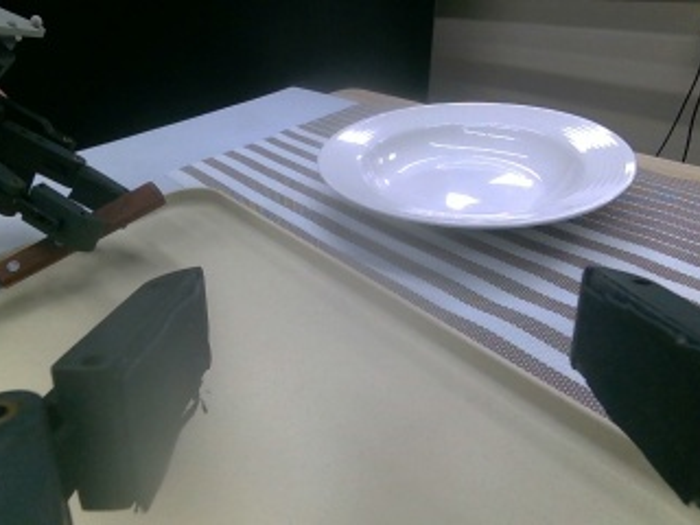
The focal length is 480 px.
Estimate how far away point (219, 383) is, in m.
0.214
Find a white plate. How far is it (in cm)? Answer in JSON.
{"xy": [449, 165], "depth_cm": 38.2}
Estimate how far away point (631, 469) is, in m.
0.165
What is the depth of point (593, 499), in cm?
15.9
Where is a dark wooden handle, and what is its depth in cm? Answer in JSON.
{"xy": [143, 200], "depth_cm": 28.4}
